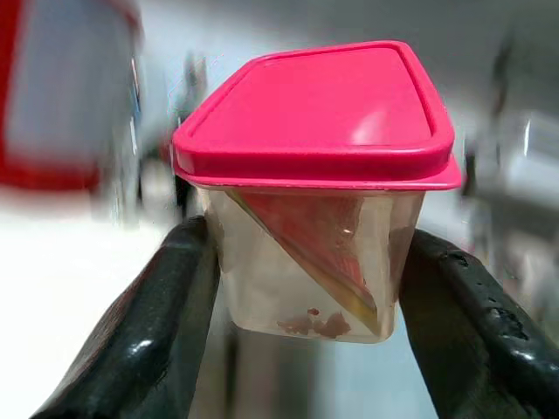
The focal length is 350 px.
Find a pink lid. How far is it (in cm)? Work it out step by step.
Position in the image: (346, 117)
Edges: (191, 116), (446, 116)
Span in pixels = 446 − 191 = 255 px
Actual span ≈ 6.0 cm
Depth = focal length × actual span / span in pixels = 350 × 6.0 / 255 = 8.2 cm
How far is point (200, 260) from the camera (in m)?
0.08
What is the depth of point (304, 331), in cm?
11.0
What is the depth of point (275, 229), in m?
0.08
